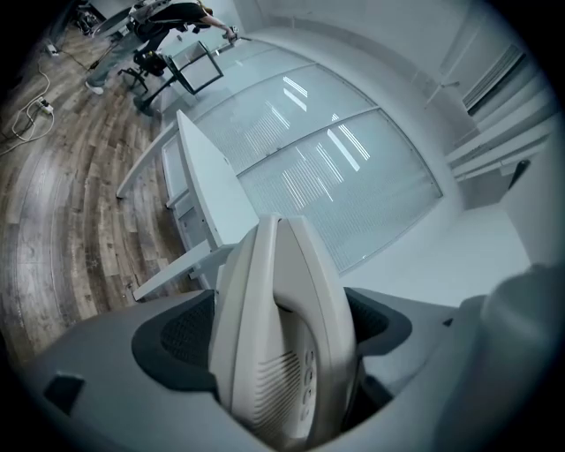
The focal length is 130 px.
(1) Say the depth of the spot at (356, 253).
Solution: 36.2 inches.
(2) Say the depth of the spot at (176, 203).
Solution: 43.7 inches.
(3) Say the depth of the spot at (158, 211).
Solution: 37.6 inches.
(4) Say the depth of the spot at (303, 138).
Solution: 41.1 inches.
